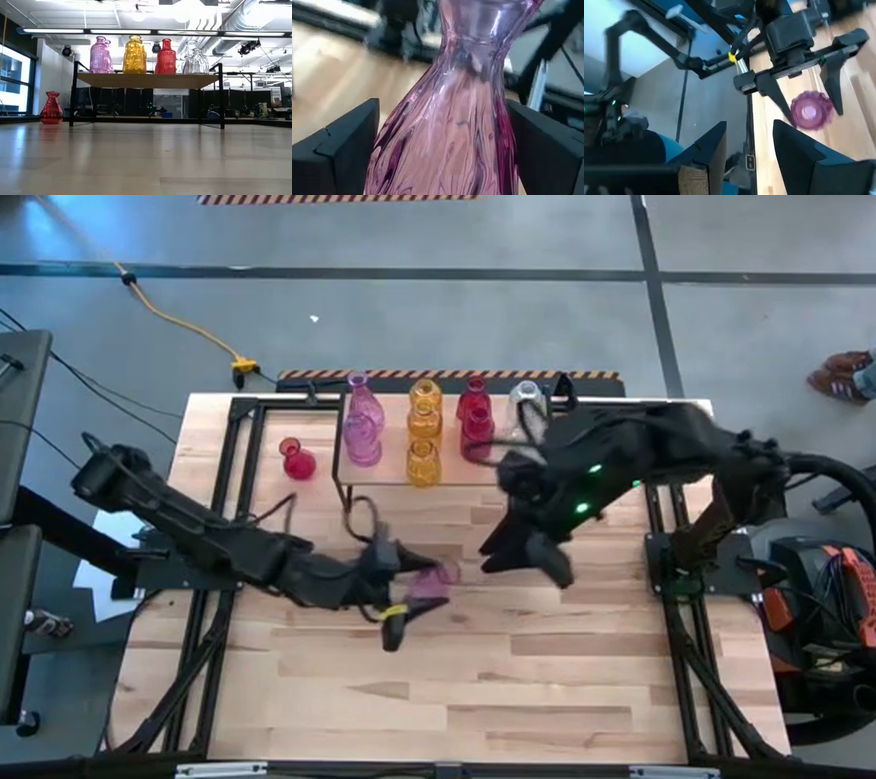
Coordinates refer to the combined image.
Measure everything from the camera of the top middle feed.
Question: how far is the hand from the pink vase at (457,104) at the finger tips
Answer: 2.3 cm

